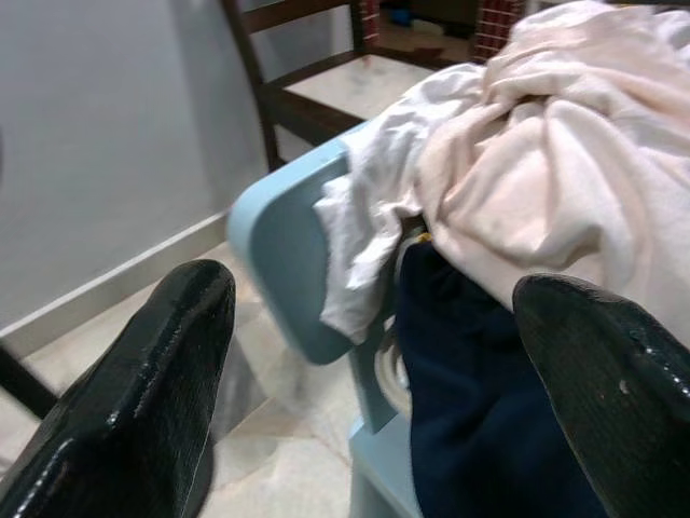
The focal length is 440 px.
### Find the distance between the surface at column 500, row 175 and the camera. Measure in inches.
8.6 in.

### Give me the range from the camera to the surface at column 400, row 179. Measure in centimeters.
31.0 cm.

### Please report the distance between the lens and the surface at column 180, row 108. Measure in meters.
1.008 m.

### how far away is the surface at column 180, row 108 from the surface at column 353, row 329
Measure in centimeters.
87.3 cm.

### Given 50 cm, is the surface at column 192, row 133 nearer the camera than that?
No.

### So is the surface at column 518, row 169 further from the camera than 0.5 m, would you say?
No.

